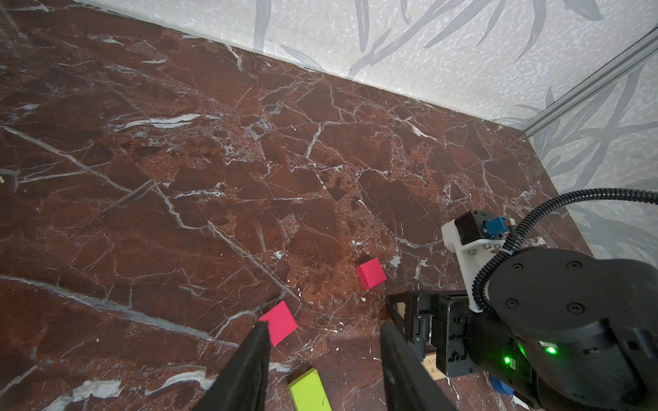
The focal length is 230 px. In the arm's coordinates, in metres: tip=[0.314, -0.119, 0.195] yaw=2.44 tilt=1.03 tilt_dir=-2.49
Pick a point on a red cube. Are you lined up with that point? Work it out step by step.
Red cube: pixel (282, 324)
Spot straight below the gripper: (264, 344)
Gap right in the picture ≈ 0.014 m
Gap up in the picture ≈ 0.017 m
Picture right, in the arm's axes = (cos(yaw), sin(yaw)) = (cos(2.44), sin(2.44)) = (-0.764, 0.645)
Picture up, in the arm's axes = (-sin(yaw), cos(yaw)) = (-0.645, -0.764)
Move = gap right × picture right + gap up × picture up = 0.014 × (-0.764, 0.645) + 0.017 × (-0.645, -0.764) = (-0.022, -0.004) m
New position = tip + move = (0.314, -0.119) + (-0.022, -0.004) = (0.292, -0.123) m
Length of the move = √((-0.022)² + (-0.004)²) = 0.022 m
Lined up (within 0.02 m)? 0.022 ≥ 0.02, so no
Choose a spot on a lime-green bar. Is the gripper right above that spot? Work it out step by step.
Lime-green bar: pixel (307, 390)
Spot straight below the gripper: (264, 344)
Gap right in the picture ≈ 0.044 m
Gap up in the picture ≈ -0.037 m
Picture right, in the arm's axes = (cos(yaw), sin(yaw)) = (cos(2.44), sin(2.44)) = (-0.764, 0.645)
Picture up, in the arm's axes = (-sin(yaw), cos(yaw)) = (-0.645, -0.764)
Move = gap right × picture right + gap up × picture up = 0.044 × (-0.764, 0.645) + (-0.037) × (-0.645, -0.764) = (-0.010, 0.057) m
New position = tip + move = (0.314, -0.119) + (-0.010, 0.057) = (0.304, -0.062) m
Length of the move = √((-0.010)² + 0.057²) = 0.058 m
Lined up (within 0.02 m)? 0.058 ≥ 0.02, so no
